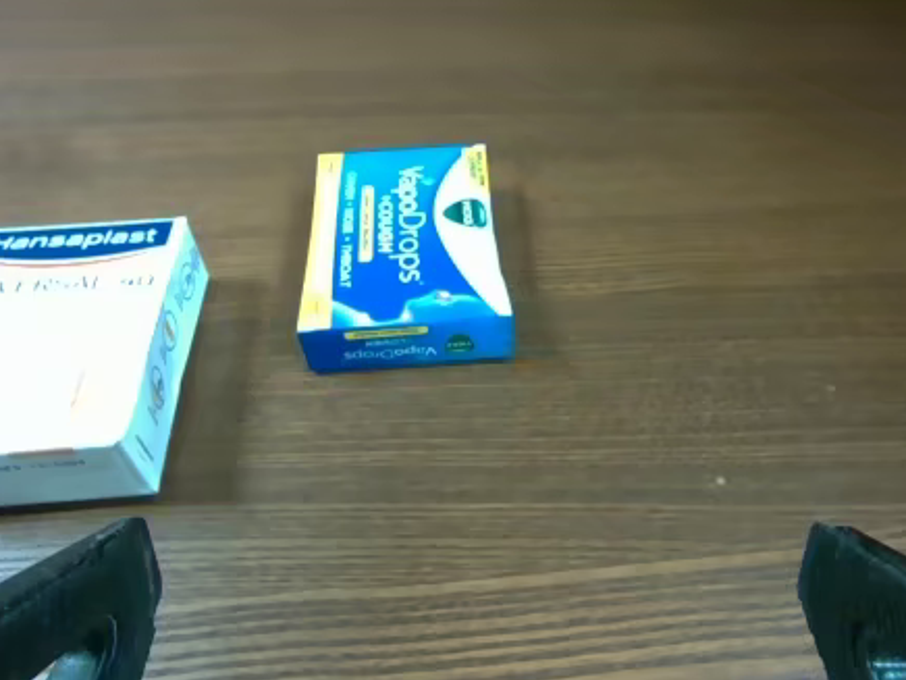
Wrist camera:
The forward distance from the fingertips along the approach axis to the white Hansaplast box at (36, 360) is 121 mm.
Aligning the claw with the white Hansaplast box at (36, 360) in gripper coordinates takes 153 mm to the left and 37 mm down.
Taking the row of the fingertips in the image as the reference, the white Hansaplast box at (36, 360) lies above it.
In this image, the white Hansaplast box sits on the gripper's left.
